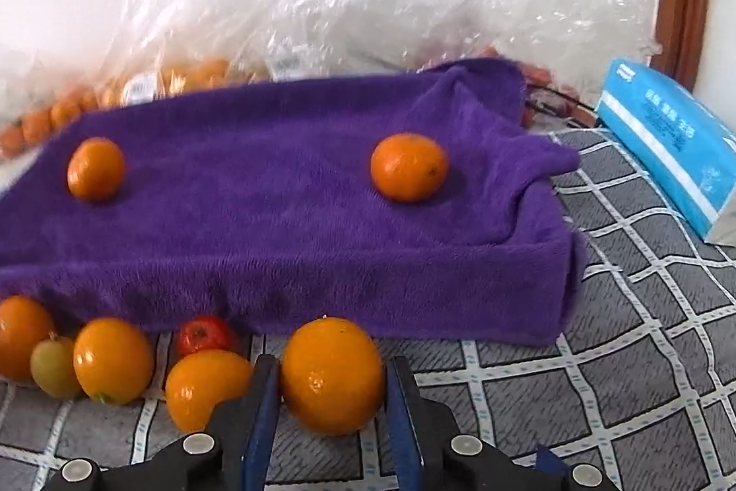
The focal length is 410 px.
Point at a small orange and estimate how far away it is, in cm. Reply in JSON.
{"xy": [410, 164], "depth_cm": 19.9}
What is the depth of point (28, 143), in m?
0.36
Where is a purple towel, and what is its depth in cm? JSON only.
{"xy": [249, 212], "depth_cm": 21.9}
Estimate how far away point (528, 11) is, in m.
0.33
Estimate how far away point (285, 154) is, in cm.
26.1
